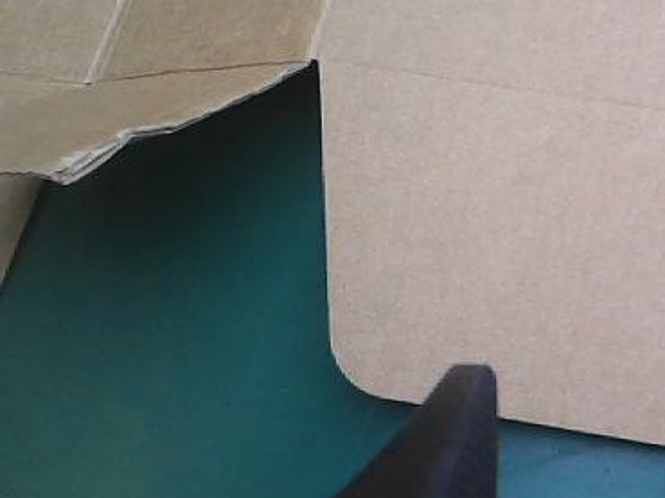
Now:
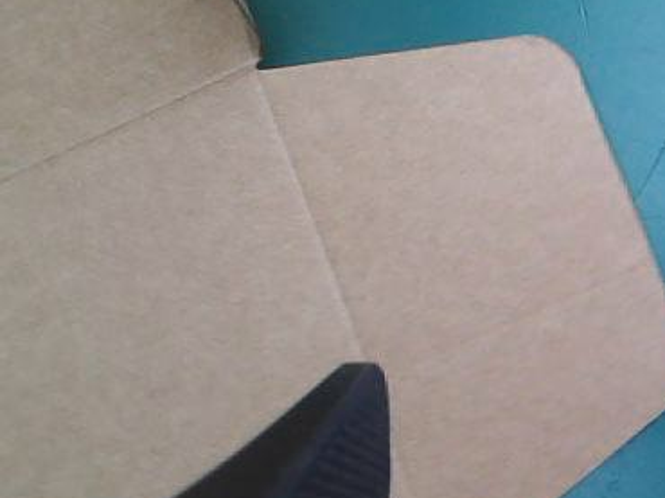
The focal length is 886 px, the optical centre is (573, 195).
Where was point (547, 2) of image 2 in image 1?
out of view
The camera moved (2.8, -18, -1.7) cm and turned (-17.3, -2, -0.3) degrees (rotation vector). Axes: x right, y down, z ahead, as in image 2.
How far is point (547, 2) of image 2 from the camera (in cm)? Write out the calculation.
In image 1: out of view, so can't triangulate
Depth by eye ≈ 29.2 cm
